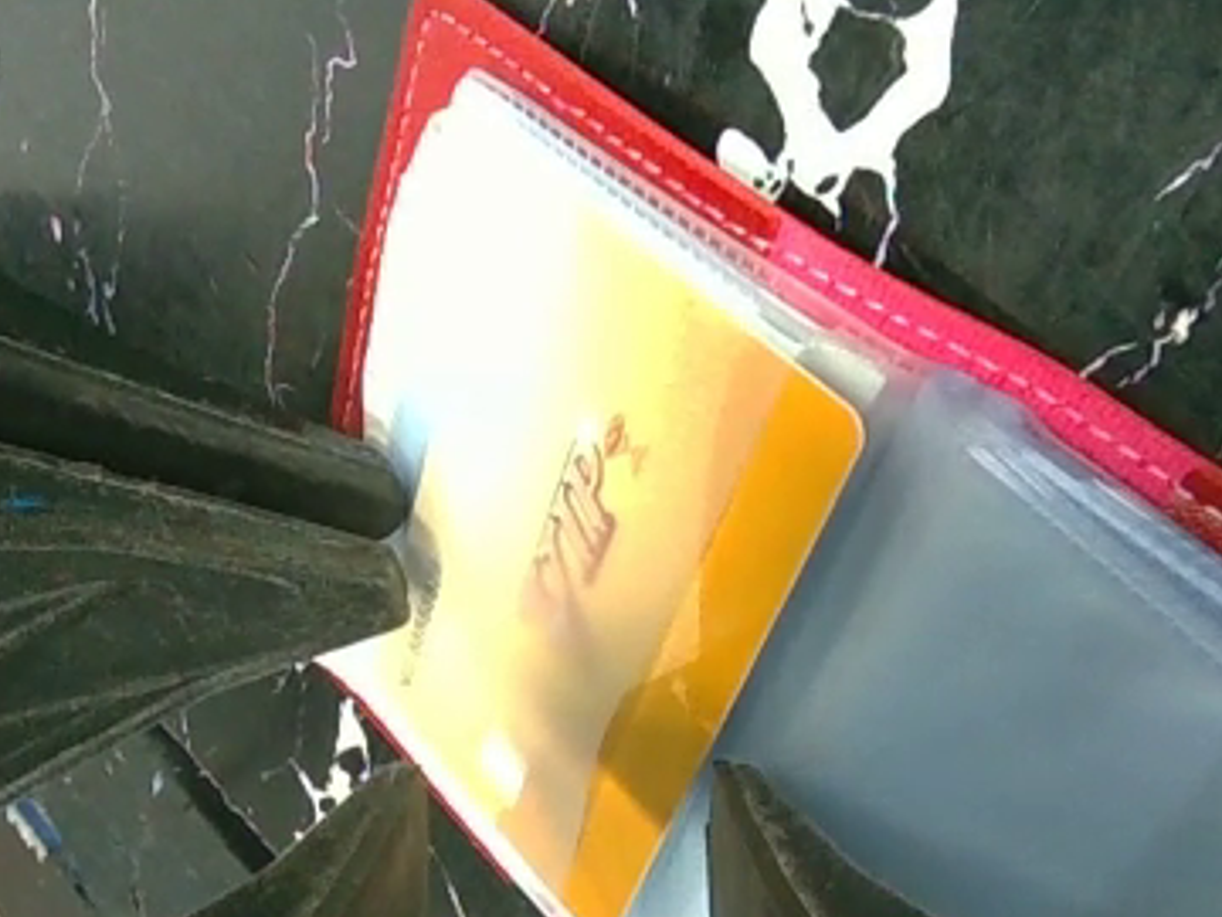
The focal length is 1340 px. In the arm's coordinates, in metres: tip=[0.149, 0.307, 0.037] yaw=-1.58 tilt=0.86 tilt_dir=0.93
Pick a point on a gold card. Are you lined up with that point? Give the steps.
Gold card: pixel (629, 643)
Where the gripper would land if lowered straight down: (637, 760)
Error right in the picture: about -0.001 m
Error up in the picture: about 0.015 m
Picture right, in the arm's axes = (cos(yaw), sin(yaw)) = (cos(-1.58), sin(-1.58)) = (-0.009, -1.000)
Picture up, in the arm's axes = (-sin(yaw), cos(yaw)) = (1.000, -0.009)
Move = error right * picture right + error up * picture up = -0.001 * (-0.009, -1.000) + 0.015 * (1.000, -0.009) = (0.015, 0.001) m
Target = tip + move = (0.149, 0.307) + (0.015, 0.001) = (0.164, 0.308) m
Length of the move = sqrt(0.015^2 + 0.001^2) = 0.015 m
Lined up (within 0.02 m)? 0.015 < 0.02, so yes
